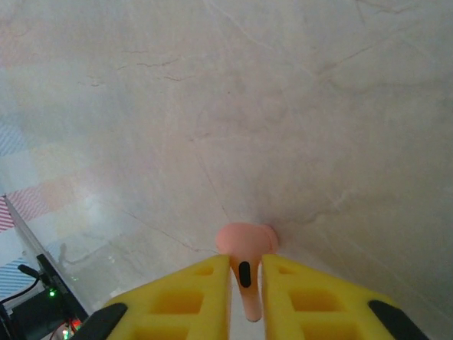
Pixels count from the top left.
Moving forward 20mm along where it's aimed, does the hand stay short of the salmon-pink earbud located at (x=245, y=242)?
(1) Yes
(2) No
(2)
